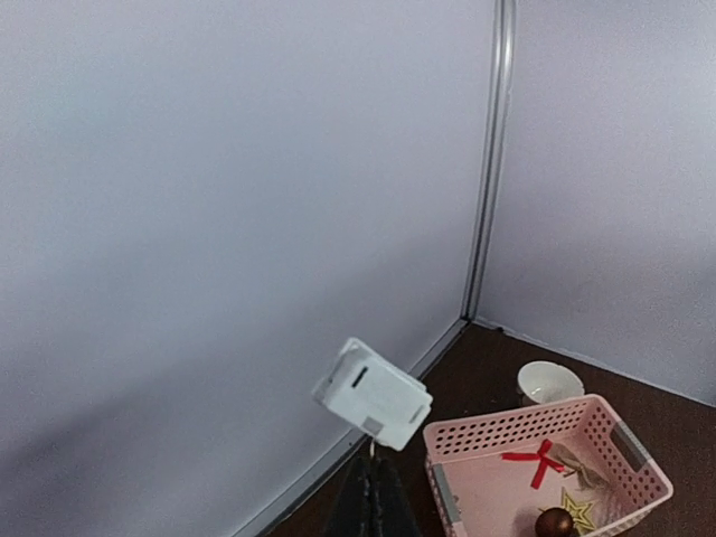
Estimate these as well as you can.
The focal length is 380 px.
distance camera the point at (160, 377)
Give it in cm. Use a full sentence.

The point at (160, 377) lies at roughly 26.3 centimetres from the camera.

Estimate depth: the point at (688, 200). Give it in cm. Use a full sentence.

The depth of the point at (688, 200) is 51.6 centimetres.

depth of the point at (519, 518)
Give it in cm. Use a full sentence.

Relative to the camera, the point at (519, 518) sits at a depth of 39.1 centimetres.

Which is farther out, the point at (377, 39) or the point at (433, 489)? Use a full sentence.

Comparing the point at (433, 489) and the point at (377, 39), the more distant object is the point at (433, 489).

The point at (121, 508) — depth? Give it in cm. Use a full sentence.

The estimated depth of the point at (121, 508) from the camera is 24.2 centimetres.

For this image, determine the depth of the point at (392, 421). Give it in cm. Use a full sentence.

The point at (392, 421) has a depth from the camera of 8.8 centimetres.

